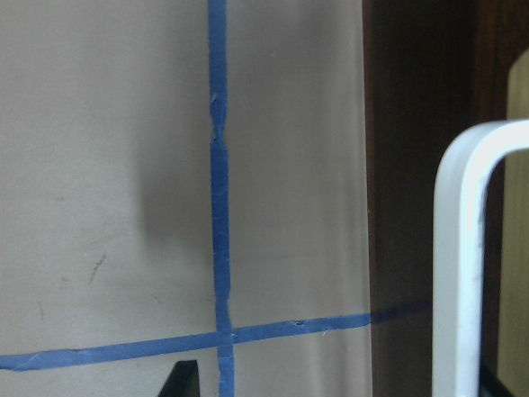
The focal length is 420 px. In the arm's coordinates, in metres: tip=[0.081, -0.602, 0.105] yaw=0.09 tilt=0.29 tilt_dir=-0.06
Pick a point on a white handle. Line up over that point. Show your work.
White handle: pixel (470, 159)
Where the gripper would land: (262, 282)
Gap right in the image ≈ 0.041 m
Gap up in the image ≈ 0.078 m
Image right, in the arm's axes = (cos(yaw), sin(yaw)) = (cos(0.09), sin(0.09)) = (0.996, 0.090)
Image up, in the arm's axes = (-sin(yaw), cos(yaw)) = (-0.090, 0.996)
Move = gap right × image right + gap up × image up = 0.041 × (0.996, 0.090) + 0.078 × (-0.090, 0.996) = (0.034, 0.081) m
New position = tip + move = (0.081, -0.602) + (0.034, 0.081) = (0.115, -0.521) m
Distance to move = √(0.034² + 0.081²) = 0.088 m
Lined up to begin with (within 0.02 m)? 0.088 ≥ 0.02, so no
